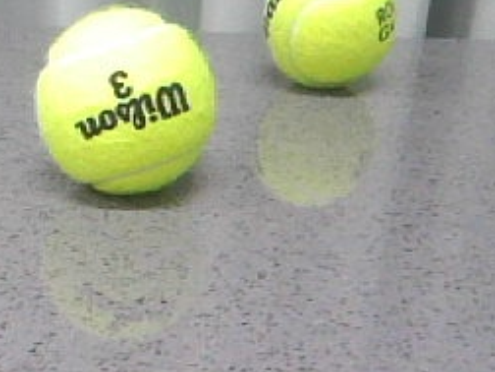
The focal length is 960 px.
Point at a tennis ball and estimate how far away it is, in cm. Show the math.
Location: (126, 87)
Edges: (125, 6), (125, 193)
Span in the image = 193 - 6 = 187 px
Real span: about 6.8 cm
Distance = focal length * real span / span in the image = 960 * 6.8 / 187 = 34.9 cm
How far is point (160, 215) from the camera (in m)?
0.361
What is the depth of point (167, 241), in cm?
34.0
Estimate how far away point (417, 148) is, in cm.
43.3
